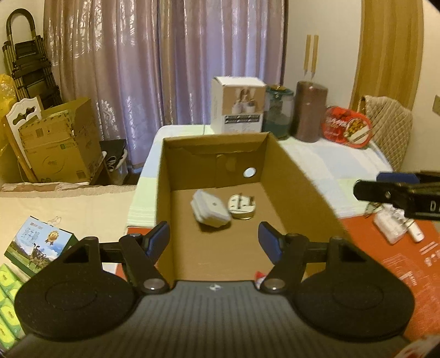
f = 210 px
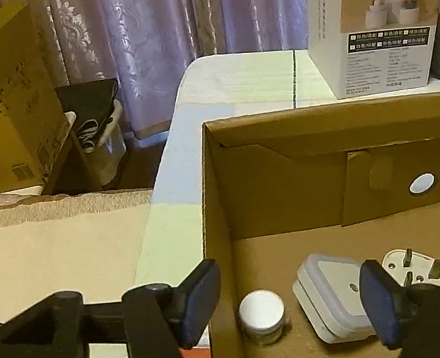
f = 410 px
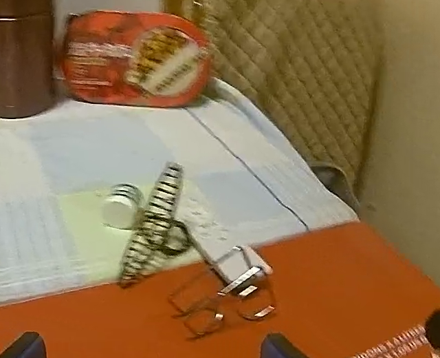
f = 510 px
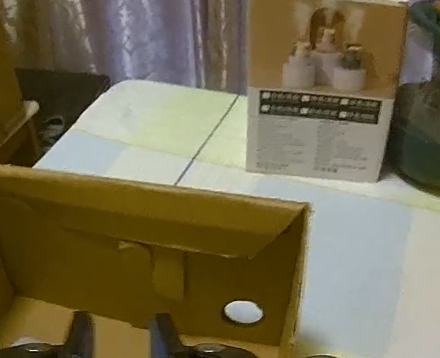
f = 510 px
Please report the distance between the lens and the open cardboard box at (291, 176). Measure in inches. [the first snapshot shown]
That's 12.8 in.
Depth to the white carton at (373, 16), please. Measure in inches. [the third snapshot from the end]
Close to 16.4 in.
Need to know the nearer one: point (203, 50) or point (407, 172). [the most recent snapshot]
Point (407, 172) is nearer.
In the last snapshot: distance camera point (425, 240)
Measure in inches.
Depth: 16.7 in.
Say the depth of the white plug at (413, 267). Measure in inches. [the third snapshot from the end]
The depth is 11.4 in.
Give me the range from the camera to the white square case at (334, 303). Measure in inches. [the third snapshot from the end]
9.8 in from the camera.
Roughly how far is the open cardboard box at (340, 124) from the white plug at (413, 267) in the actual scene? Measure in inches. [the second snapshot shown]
Best guess: 4.9 in.
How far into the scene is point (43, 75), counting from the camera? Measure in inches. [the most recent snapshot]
I'd estimate 64.8 in.
